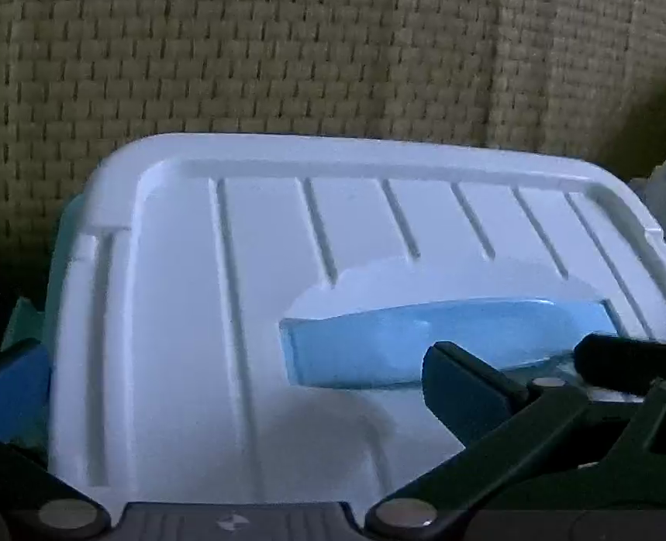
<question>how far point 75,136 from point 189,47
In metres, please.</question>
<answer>Roughly 0.084 m.</answer>
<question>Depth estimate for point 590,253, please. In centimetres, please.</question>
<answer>About 21.7 cm from the camera.</answer>
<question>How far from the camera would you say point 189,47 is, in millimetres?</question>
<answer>It's roughly 304 mm from the lens.</answer>
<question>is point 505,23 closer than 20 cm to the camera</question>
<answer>no</answer>
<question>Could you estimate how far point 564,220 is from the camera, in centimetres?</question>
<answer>About 22.5 cm.</answer>
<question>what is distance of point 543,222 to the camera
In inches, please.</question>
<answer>The depth is 8.7 in.</answer>
